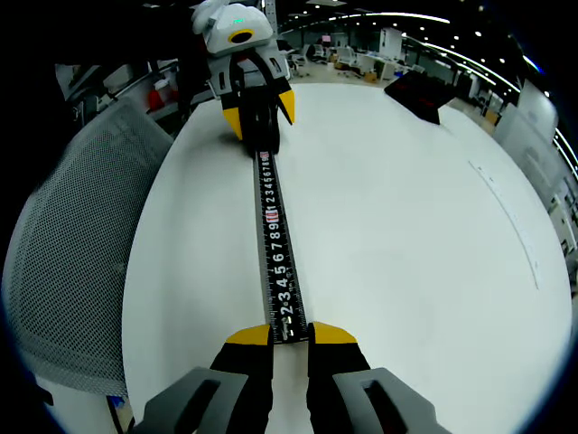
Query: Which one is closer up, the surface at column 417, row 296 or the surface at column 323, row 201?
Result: The surface at column 417, row 296
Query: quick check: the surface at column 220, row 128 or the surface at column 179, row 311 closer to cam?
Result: The surface at column 179, row 311
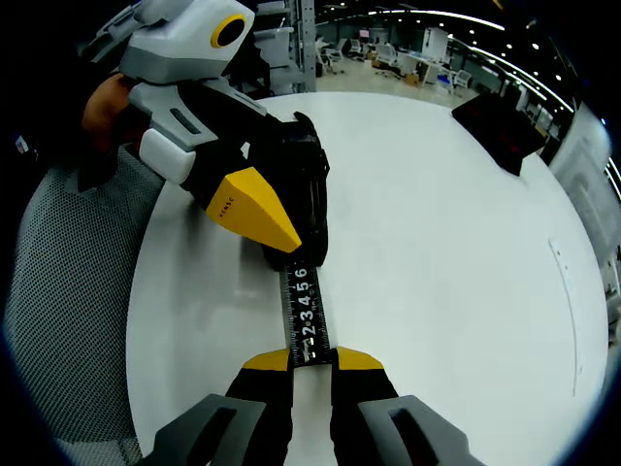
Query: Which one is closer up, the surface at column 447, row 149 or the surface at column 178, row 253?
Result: The surface at column 178, row 253
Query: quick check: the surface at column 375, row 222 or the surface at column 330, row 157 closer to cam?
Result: The surface at column 375, row 222
